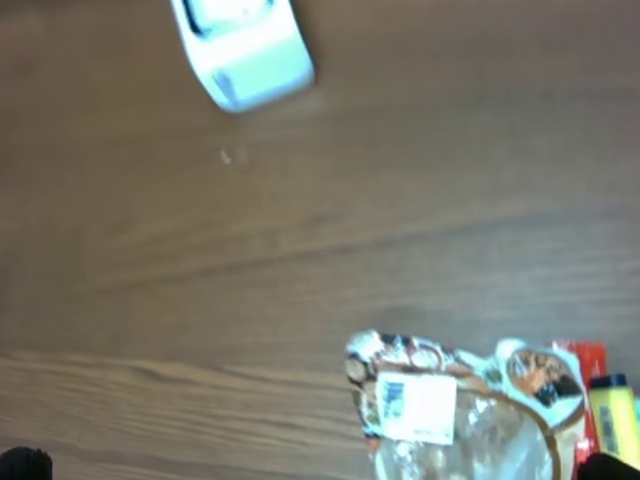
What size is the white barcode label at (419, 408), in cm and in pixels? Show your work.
Physical size ≈ 4.7 cm
Edge pixels: (378, 406), (456, 410)
Apparent size = √((456 − 378)² + (410 − 406)²) = 78 px
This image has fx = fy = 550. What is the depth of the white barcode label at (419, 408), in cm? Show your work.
Depth = focal length × physical size / apparent size = 550 × 4.7 / 78 = 33.1 cm
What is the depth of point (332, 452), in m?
0.38
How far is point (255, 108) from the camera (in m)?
0.47
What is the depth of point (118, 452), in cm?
42.9
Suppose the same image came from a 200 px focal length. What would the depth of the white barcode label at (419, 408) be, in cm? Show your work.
Depth = focal length × physical size / apparent size = 200 × 4.7 / 78 = 12.1 cm
